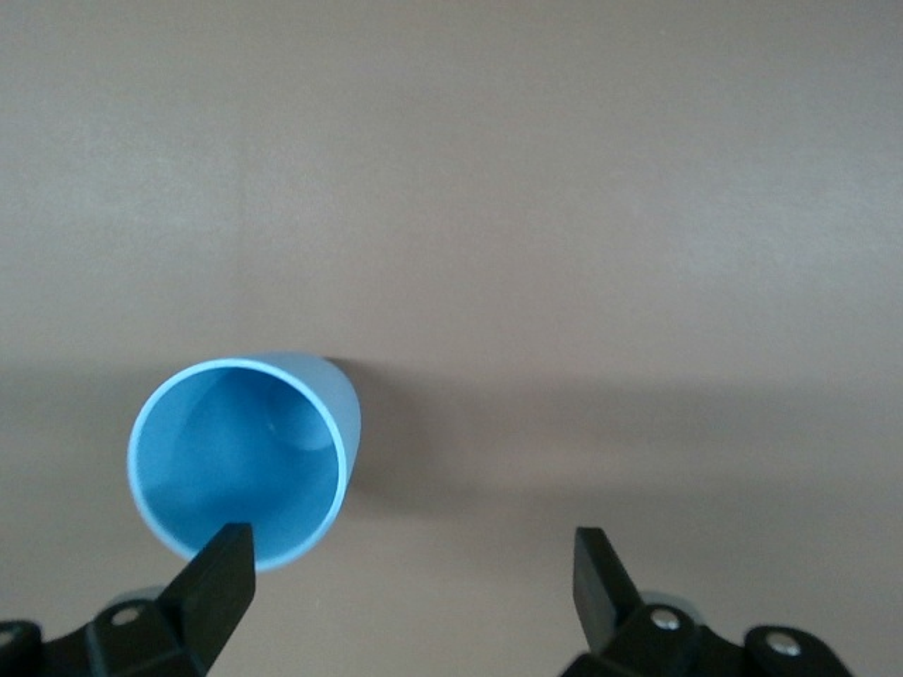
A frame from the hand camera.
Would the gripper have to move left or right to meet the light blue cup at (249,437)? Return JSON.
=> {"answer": "left"}
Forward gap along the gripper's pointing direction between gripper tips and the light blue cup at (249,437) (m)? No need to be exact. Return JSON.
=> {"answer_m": 0.11}
